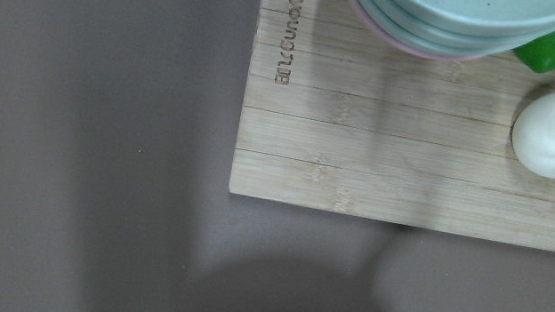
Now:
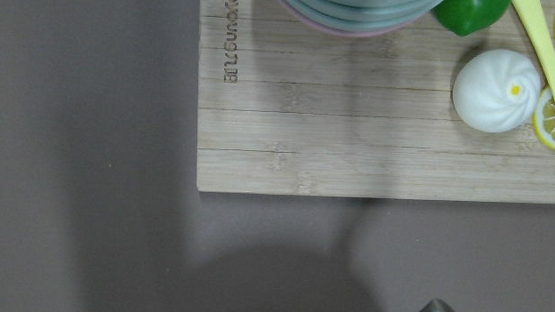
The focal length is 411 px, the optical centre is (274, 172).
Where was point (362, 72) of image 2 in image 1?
[422, 93]
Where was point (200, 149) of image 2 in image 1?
[238, 149]
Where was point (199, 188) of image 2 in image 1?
[230, 190]
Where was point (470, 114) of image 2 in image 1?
[529, 155]
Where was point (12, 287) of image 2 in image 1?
[18, 262]
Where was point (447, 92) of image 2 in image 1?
[507, 127]
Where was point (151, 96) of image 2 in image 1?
[194, 85]
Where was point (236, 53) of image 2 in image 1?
[292, 54]
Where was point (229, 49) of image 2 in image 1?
[286, 48]
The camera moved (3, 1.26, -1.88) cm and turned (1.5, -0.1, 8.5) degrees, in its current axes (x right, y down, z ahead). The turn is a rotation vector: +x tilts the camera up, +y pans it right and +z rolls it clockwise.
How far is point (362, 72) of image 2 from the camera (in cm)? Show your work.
In image 1: (422, 93)
Lens distortion: small
Corrected for the turn = (422, 93) rotated by (-1.5, 0.1, -8.5) degrees = (410, 83)
Shift in x = 410 - 362 = 48 px
Pixels from centre = 410 - 274 = 136 px
Depth = (focal length × move right - pixels from centre × move ahead) / shift = (411 × 3 - 136 × (-1.88)) / 48 = (1233 - (-255.68)) / 48 = 1488.68 / 48 = 31.0 cm
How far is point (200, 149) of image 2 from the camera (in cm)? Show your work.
In image 1: (238, 149)
Lens distortion: small
Corrected for the turn = (238, 149) rotated by (-1.5, 0.1, -8.5) degrees = (237, 165)
Shift in x = 237 - 200 = 37 px
Pixels from centre = 237 - 274 = -37 px
Depth = (focal length × move right - pixels from centre × move ahead) / shift = (411 × 3 - (-37) × (-1.88)) / 37 = (1233 - 69.56) / 37 = 1163.44 / 37 = 31.4 cm
